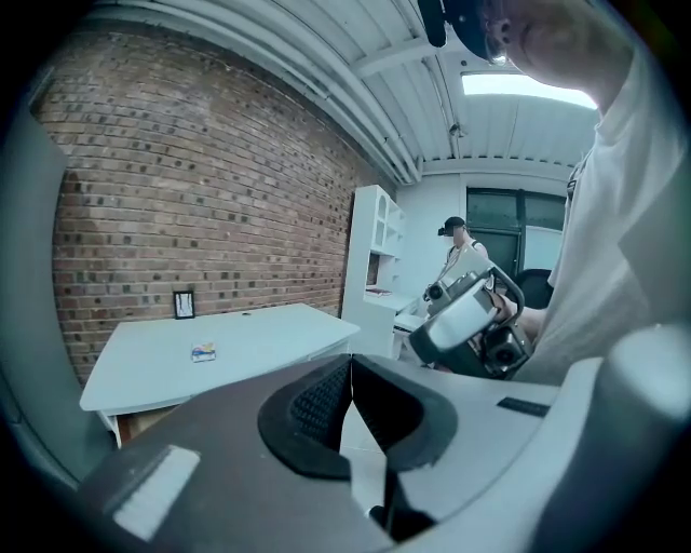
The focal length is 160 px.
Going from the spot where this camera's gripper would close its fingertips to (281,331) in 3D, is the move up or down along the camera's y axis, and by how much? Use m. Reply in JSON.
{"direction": "down", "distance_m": 0.248}

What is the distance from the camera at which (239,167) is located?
802 mm

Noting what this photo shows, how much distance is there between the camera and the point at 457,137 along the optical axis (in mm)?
1536

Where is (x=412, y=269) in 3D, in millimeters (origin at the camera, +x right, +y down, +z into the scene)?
(1032, -74, 2488)

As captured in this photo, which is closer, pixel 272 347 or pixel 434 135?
pixel 272 347

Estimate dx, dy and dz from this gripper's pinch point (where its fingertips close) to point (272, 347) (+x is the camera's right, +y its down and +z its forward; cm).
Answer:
(-33.6, 26.6, 53.0)

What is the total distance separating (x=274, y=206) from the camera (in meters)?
1.060

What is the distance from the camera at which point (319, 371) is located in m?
0.081

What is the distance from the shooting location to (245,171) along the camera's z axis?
840mm

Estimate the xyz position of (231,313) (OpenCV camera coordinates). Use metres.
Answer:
(-0.732, 0.250, 0.886)

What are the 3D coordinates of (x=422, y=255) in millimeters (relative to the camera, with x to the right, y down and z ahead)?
(1168, -293, 2414)

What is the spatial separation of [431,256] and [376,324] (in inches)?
59.46

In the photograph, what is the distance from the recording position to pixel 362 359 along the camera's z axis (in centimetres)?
10.1

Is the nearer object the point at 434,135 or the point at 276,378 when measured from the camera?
the point at 276,378

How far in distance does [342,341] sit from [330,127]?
1898 mm

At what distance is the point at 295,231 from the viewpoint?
1.234 m

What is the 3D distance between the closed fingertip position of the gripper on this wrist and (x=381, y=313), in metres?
1.445

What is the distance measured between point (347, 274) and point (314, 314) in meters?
0.699

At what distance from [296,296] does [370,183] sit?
1.718m

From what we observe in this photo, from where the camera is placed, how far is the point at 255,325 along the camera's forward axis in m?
0.808

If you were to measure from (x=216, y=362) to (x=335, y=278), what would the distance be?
1321 millimetres

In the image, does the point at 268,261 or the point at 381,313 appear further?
the point at 381,313

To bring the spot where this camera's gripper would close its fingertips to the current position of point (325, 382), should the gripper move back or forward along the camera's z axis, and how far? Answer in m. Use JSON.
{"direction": "back", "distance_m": 0.035}

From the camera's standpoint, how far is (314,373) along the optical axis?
7.8 cm

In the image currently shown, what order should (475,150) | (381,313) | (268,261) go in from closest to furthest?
(268,261) → (381,313) → (475,150)

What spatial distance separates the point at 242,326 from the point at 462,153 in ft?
10.986

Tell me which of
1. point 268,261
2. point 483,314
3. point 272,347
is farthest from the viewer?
point 268,261
